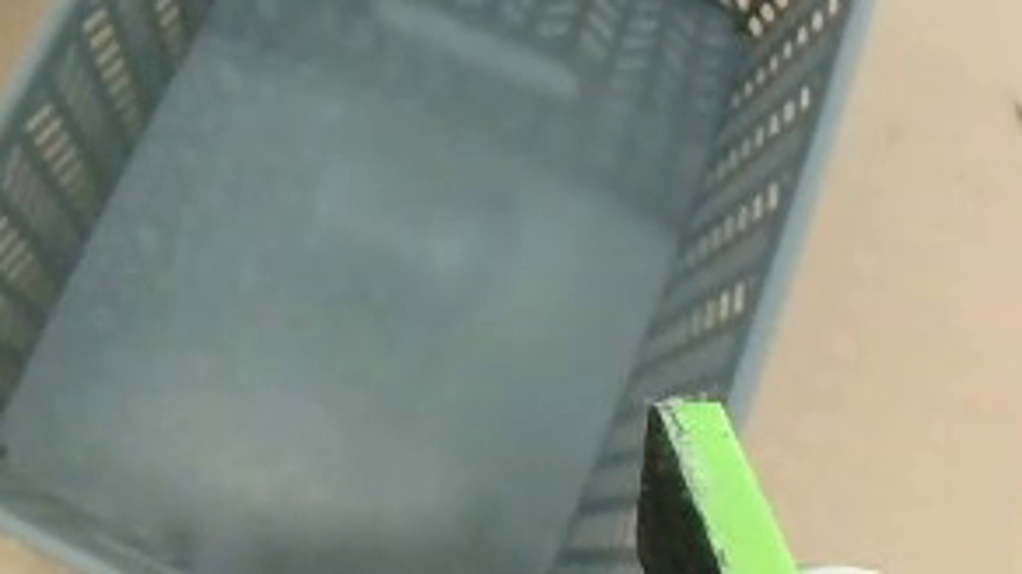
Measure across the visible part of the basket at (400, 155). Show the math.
True size: about 21.8 cm
Edges: (48, 26), (767, 327)
Size in pixels = sqrt((767 - 48)^2 + (327 - 26)^2) = 779 px
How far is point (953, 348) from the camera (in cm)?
45.7
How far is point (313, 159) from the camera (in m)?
0.470
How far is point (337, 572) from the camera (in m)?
0.418
